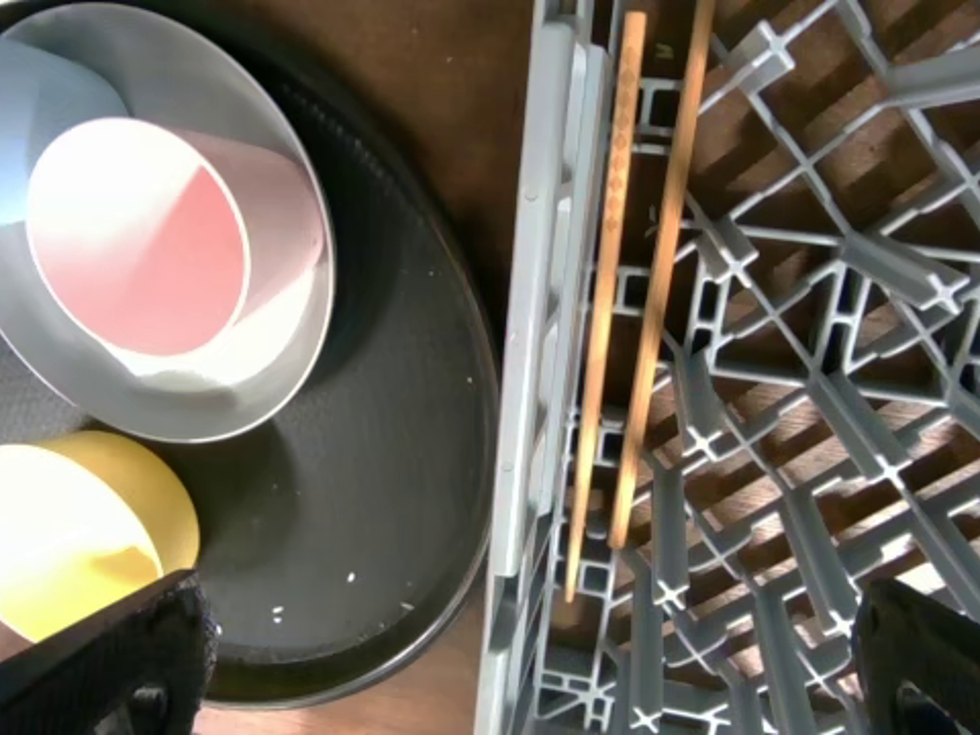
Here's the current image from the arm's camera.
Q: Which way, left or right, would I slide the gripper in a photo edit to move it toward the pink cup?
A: left
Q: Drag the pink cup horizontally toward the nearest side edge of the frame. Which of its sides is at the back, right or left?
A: right
